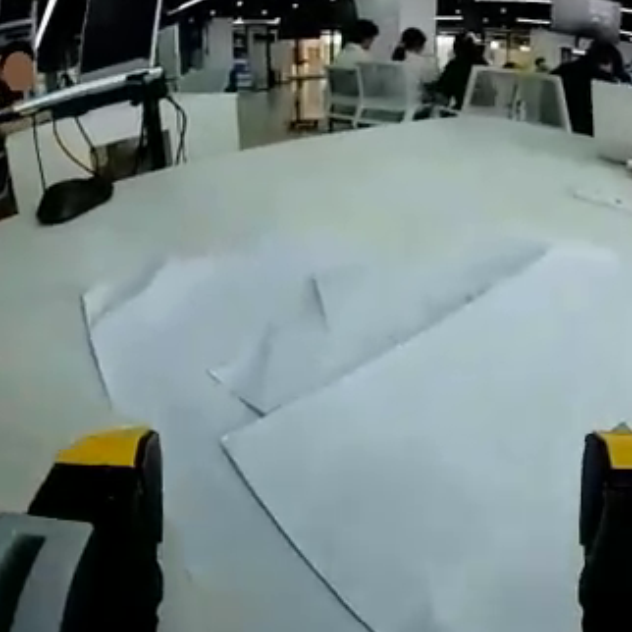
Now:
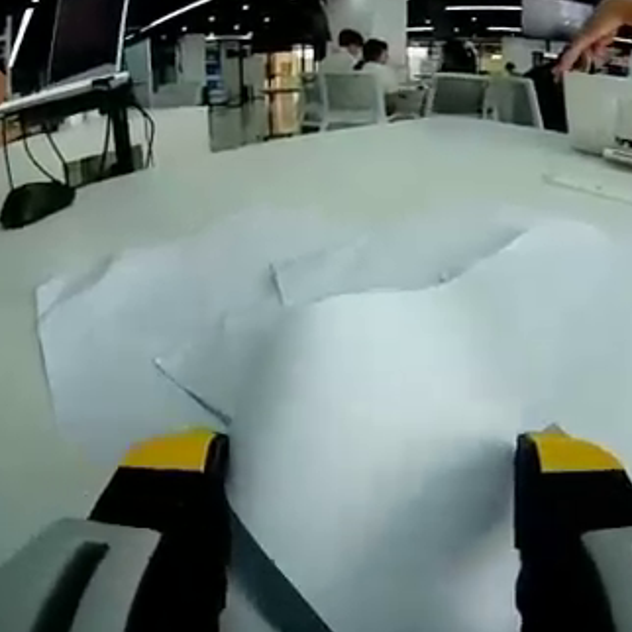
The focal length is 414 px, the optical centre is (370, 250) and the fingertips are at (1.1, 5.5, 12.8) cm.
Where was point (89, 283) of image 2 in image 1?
[136, 291]
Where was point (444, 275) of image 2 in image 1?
[473, 293]
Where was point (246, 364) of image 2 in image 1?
[294, 376]
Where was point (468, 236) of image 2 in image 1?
[494, 252]
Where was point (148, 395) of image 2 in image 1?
[206, 404]
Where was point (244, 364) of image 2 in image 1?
[292, 376]
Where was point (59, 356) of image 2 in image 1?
[114, 362]
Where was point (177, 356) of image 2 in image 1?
[230, 367]
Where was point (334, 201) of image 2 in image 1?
[368, 210]
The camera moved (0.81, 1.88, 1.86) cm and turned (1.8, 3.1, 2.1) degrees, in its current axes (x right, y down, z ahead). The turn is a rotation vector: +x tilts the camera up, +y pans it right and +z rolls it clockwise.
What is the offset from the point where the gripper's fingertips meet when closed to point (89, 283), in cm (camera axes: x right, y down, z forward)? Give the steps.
Match in image 1: (136, 291)
Lens distortion: large, but it has little effect on this depth
Corrected for the turn = (136, 291) rotated by (-1.8, -3.1, -2.1) degrees = (106, 315)
Shift in y = 315 - 283 = 32 px
Pixels from centre = 315 - 250 = 65 px
Depth = (focal length * move down - pixels from centre * move ahead) / shift = (414 * 1.88 - 65 * 1.86) / 32 = (778.32 - 120.9) / 32 = 657.42 / 32 = 20.5 cm
Right of the camera ~ -16.8 cm
Down from the camera ~ 2.0 cm
Offset = (right, down, depth) - fingertips = (-16.8, 2.0, 20.5) - (1.1, 5.5, 12.8) = (-17.9, -3.5, 7.7) cm
Would closing now pinch that exact spot? no
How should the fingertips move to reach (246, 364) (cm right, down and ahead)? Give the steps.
Match in image 1: (294, 376)
Lens distortion: small
Corrected for the turn = (294, 376) rotated by (-1.8, -3.1, -2.1) degrees = (275, 395)
Shift in y = 395 - 364 = 31 px
Pixels from centre = 395 - 250 = 145 px
Depth = (focal length * move down - pixels from centre * move ahead) / shift = (414 * 1.88 - 145 * 1.86) / 31 = (778.32 - 269.7) / 31 = 508.62 / 31 = 16.4 cm
Right of the camera ~ -5.2 cm
Down from the camera ~ 4.8 cm
Offset = (right, down, depth) - fingertips = (-5.2, 4.8, 16.4) - (1.1, 5.5, 12.8) = (-6.3, -0.7, 3.6) cm
Would closing now pinch that exact spot? no
